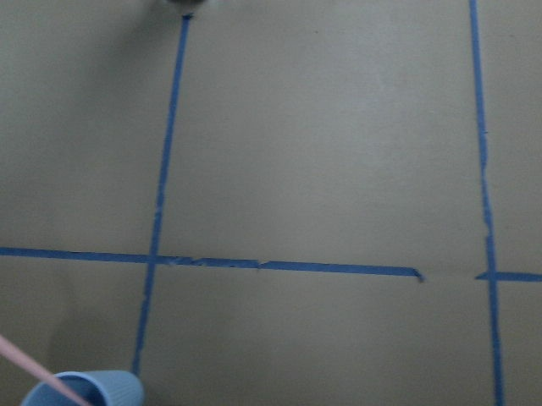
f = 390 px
point 248,68 depth from viewpoint:
0.520 metres.
point 283,65 observed depth:
0.519 metres.
closer to viewer point 276,381 vs point 70,55:
Point 276,381.
point 246,348 range from camera:
0.430 metres.
distance camera to point 281,276:
0.448 metres.
range to point 136,204:
0.482 metres.
direct distance point 248,68–point 281,276:
0.276 metres.
